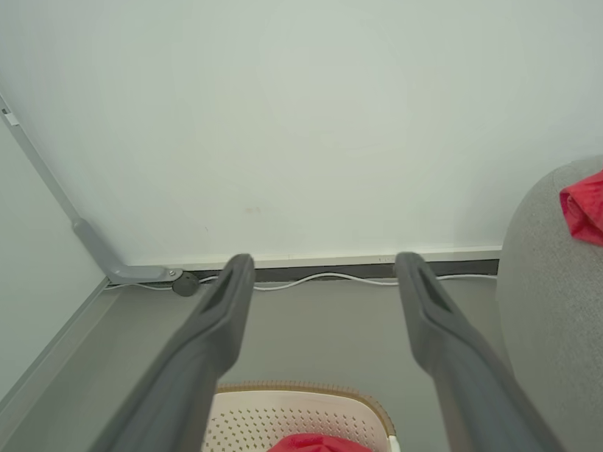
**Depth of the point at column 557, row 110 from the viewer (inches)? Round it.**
~19 in.

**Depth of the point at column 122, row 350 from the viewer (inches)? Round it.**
~29 in.

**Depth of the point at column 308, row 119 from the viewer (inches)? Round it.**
~23 in.

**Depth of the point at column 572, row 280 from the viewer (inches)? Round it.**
~12 in.

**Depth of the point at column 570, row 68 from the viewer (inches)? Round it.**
~18 in.

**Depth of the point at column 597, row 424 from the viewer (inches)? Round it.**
~9 in.

